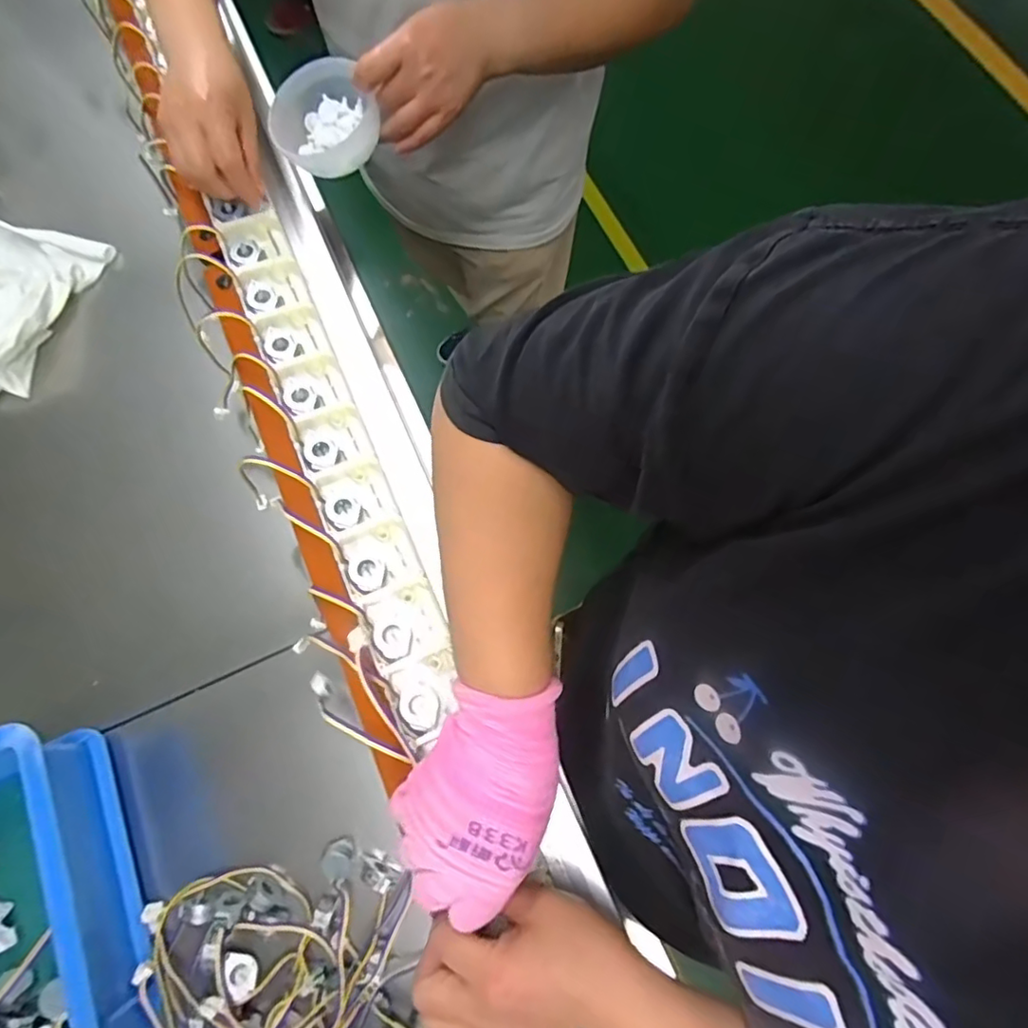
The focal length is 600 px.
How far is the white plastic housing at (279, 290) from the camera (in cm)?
49.8
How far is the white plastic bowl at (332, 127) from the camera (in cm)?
52.9
